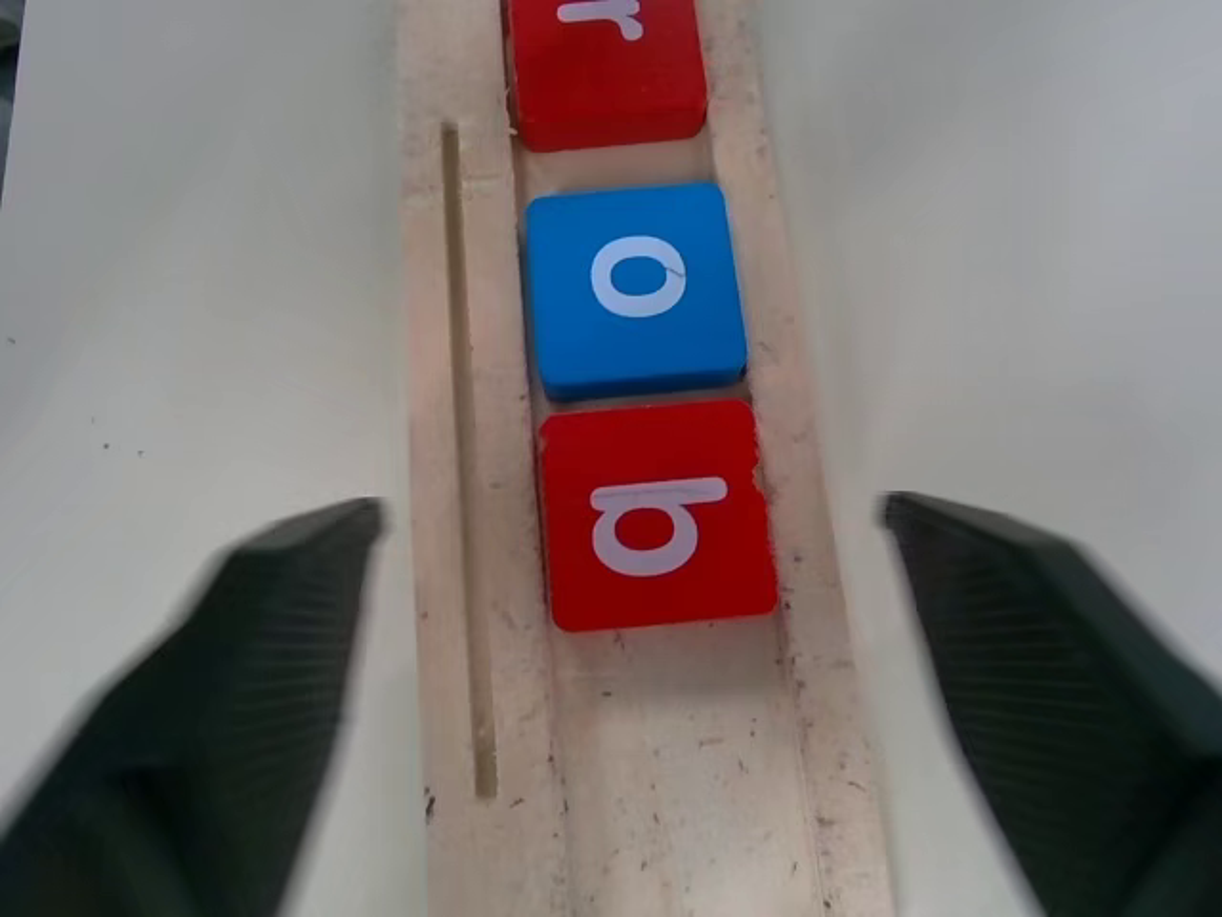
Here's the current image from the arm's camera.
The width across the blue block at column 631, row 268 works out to 3cm.
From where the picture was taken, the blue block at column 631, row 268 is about 11cm away.
